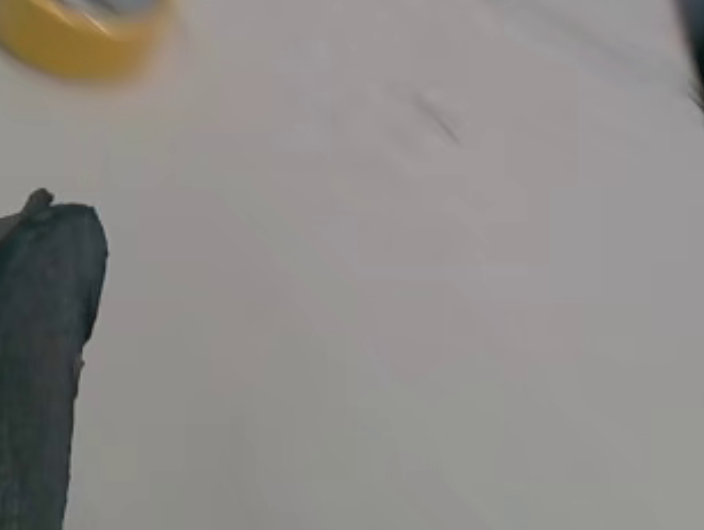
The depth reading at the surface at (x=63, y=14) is two hundred seventeen millimetres.
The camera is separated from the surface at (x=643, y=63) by four hundred twenty-two millimetres.
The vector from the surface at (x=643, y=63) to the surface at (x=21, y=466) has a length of four hundred one millimetres.
